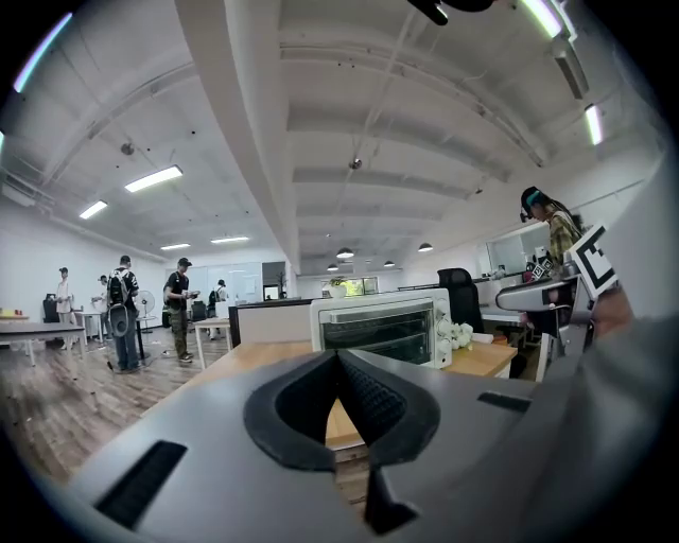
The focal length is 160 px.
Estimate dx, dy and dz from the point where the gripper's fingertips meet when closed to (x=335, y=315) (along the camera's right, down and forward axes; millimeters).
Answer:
(-6, 46, 255)

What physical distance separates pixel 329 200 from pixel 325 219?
0.68m

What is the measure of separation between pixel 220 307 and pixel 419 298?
112.54 inches

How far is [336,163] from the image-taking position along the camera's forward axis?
9.600 ft

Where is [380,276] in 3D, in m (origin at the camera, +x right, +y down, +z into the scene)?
(1.585, 0.117, 5.458)

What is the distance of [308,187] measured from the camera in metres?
3.48

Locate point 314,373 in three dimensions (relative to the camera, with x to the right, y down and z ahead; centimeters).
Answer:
(-1.1, 5.6, 8.0)

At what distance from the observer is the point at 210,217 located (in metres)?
3.88

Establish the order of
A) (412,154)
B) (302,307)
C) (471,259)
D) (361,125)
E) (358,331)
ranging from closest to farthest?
(358,331) < (302,307) < (361,125) < (412,154) < (471,259)

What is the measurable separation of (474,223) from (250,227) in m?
7.25

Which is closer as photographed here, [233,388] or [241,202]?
[233,388]

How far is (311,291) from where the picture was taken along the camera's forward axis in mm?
5178

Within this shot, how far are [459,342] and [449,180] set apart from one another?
4.66 meters

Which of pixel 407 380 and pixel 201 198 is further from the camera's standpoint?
pixel 201 198

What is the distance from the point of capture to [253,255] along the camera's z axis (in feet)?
15.87

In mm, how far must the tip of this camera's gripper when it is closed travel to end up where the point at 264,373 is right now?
59

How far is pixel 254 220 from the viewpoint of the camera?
4520 millimetres

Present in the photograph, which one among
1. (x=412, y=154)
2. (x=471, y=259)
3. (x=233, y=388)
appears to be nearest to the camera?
(x=233, y=388)

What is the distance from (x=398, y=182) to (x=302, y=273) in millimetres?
3925

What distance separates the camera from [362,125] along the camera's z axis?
6.626 ft

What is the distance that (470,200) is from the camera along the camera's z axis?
3948mm

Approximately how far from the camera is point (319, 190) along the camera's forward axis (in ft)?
11.94

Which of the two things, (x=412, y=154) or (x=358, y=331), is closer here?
(x=358, y=331)

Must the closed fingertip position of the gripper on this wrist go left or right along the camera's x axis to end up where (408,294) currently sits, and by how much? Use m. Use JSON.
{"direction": "right", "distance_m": 0.195}

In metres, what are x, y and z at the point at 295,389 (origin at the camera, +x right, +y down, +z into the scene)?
(-0.019, 0.056, 0.065)

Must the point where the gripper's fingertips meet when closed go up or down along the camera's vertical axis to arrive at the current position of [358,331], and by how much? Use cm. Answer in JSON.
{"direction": "down", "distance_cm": 9.6}

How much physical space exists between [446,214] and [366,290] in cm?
400.7
